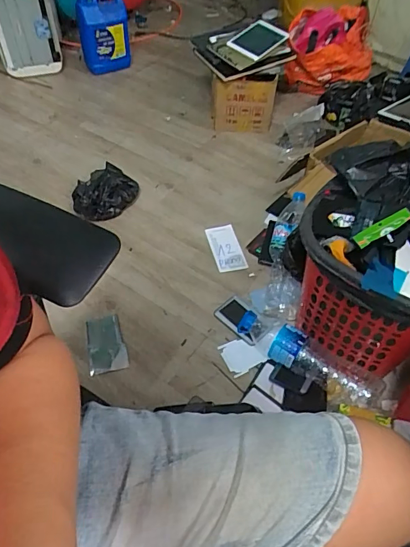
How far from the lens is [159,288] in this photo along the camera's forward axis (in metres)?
1.143

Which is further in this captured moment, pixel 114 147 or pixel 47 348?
pixel 114 147

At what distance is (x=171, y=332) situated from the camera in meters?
1.067

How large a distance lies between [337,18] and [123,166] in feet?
2.832

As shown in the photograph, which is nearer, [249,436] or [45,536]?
[45,536]

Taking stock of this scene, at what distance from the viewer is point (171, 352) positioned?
1.031 metres

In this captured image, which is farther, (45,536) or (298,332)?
(298,332)

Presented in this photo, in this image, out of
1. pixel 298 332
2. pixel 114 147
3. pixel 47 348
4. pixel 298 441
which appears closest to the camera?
pixel 47 348

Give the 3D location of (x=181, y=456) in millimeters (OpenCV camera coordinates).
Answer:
(-21, 161, 390)

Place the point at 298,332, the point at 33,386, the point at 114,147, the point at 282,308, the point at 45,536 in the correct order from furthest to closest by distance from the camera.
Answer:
the point at 114,147, the point at 282,308, the point at 298,332, the point at 33,386, the point at 45,536

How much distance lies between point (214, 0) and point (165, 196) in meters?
1.282

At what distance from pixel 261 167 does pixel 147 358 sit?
752 millimetres

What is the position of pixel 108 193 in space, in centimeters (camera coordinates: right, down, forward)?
(-28.4, -23.3, 128.0)

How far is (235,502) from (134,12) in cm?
217.6

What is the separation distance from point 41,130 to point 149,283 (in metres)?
0.810

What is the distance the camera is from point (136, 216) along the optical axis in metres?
1.298

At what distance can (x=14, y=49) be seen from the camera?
1874 mm

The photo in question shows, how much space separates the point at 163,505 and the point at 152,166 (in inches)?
46.13

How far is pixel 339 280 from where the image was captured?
75.5 centimetres

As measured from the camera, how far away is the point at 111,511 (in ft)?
1.193

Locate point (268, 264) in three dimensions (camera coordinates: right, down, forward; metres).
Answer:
(0.166, -0.024, 1.158)

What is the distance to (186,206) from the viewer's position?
1321 mm

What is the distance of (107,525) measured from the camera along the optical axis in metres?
0.360
